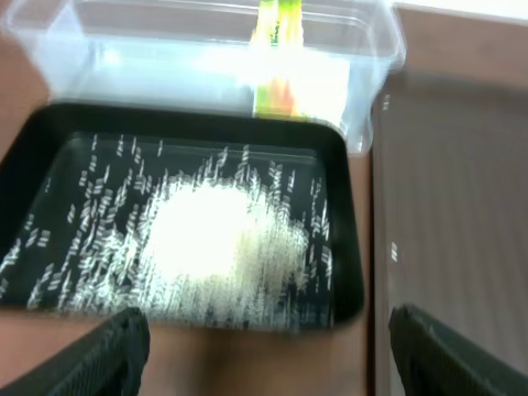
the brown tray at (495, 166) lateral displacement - Right 22.9 centimetres
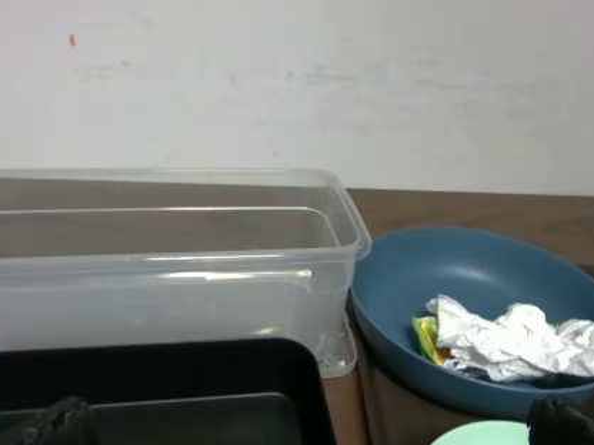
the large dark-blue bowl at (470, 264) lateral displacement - Right 14.7 centimetres
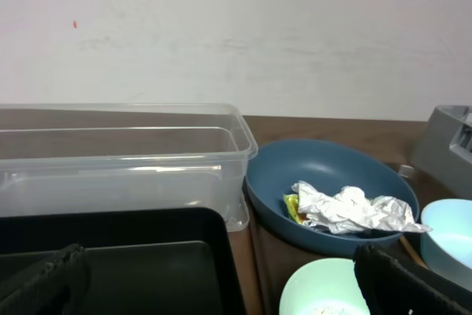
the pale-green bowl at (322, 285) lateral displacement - Right 9.0 centimetres
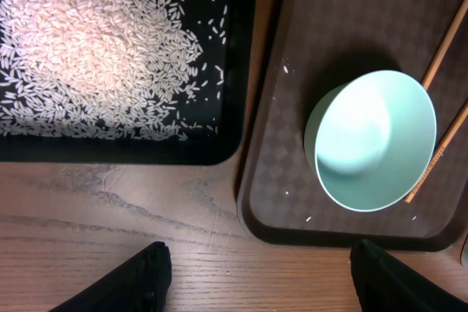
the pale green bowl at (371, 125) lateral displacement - Right 10.9 centimetres
